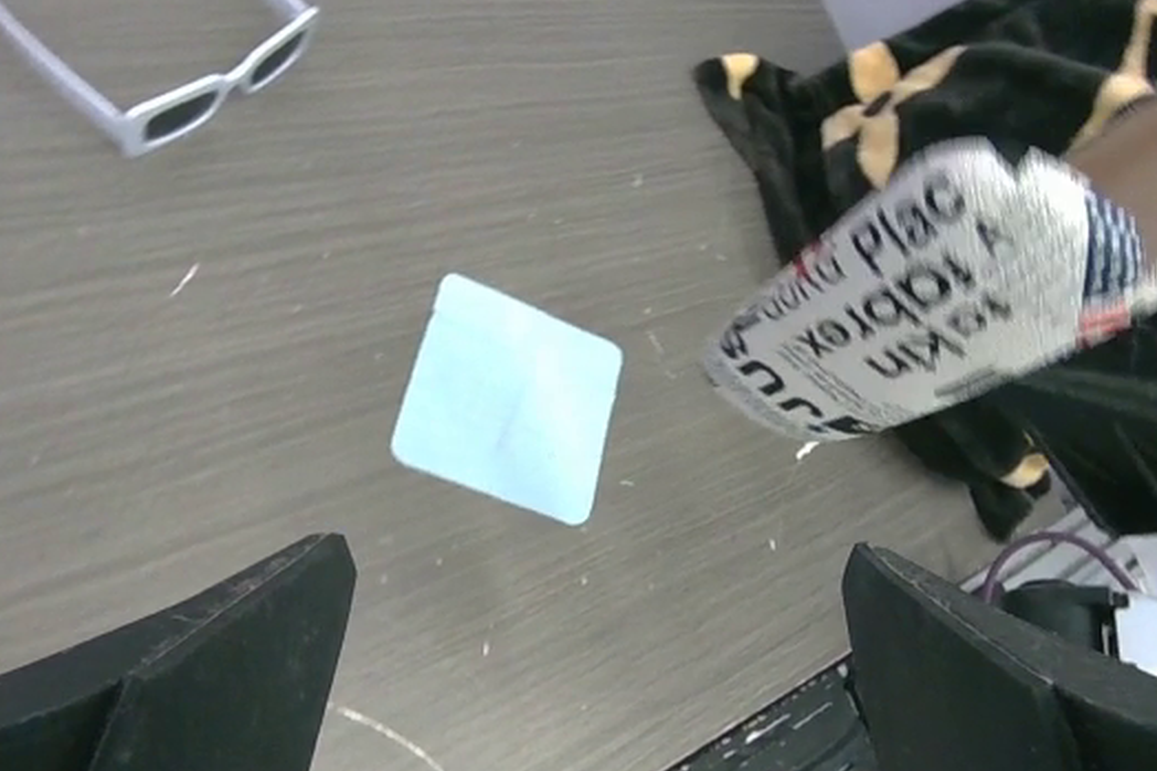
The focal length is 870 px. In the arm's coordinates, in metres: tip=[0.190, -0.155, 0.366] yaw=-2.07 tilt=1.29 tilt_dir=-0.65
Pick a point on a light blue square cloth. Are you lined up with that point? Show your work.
Light blue square cloth: at (511, 394)
Going straight down, the gripper lands at: (276, 711)
Gap right in the image ≈ 0.118 m
Gap up in the image ≈ 0.206 m
Image right, in the arm's axes = (cos(yaw), sin(yaw)) = (cos(-2.07), sin(-2.07)) = (-0.479, -0.878)
Image up, in the arm's axes = (-sin(yaw), cos(yaw)) = (0.878, -0.479)
Move = gap right · image right + gap up · image up = 0.118 · (-0.479, -0.878) + 0.206 · (0.878, -0.479) = (0.124, -0.202) m
Target = tip + move = (0.190, -0.155) + (0.124, -0.202) = (0.314, -0.357) m
Distance to move = √(0.124² + (-0.202)²) = 0.237 m
Lined up (within 0.02 m)? 0.237 ≥ 0.02, so no
